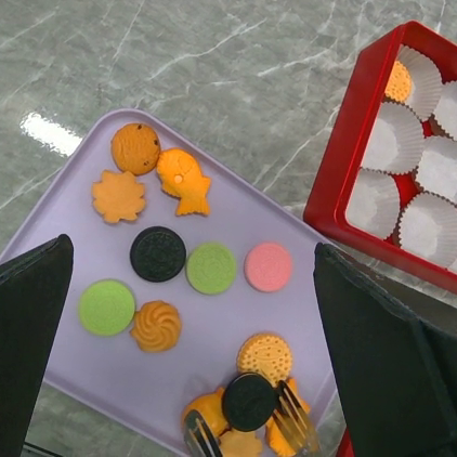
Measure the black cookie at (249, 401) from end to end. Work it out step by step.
Real size ~ 4.7 cm
Edge pixels: (235, 429), (262, 376)
Apparent size = sqrt((262 - 235)**2 + (429 - 376)**2) = 59 px
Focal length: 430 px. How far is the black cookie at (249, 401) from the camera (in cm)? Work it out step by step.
Depth = focal length * real size / apparent size = 430 * 4.7 / 59 = 34.3 cm
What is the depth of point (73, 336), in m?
0.336
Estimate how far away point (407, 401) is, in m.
0.079
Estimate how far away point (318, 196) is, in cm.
38.4
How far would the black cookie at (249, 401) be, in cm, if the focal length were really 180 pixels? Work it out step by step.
Depth = focal length * real size / apparent size = 180 * 4.7 / 59 = 14.3 cm
